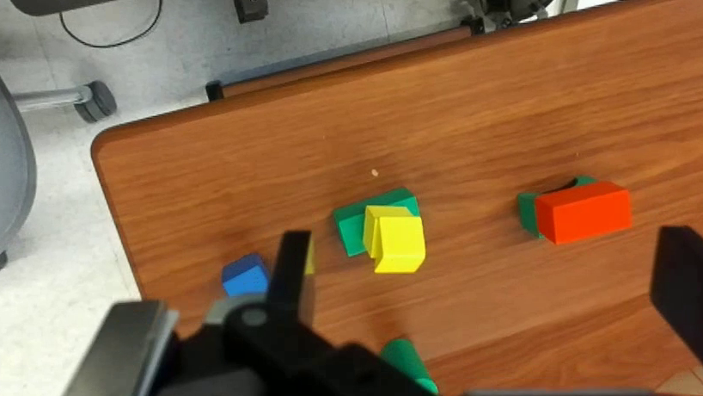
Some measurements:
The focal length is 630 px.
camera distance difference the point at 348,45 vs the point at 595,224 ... 0.776 m
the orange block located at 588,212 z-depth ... 0.467 m
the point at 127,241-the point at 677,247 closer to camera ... the point at 677,247
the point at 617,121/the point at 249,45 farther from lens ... the point at 249,45
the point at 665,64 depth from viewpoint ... 0.513 m
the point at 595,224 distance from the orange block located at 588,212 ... 0.011 m
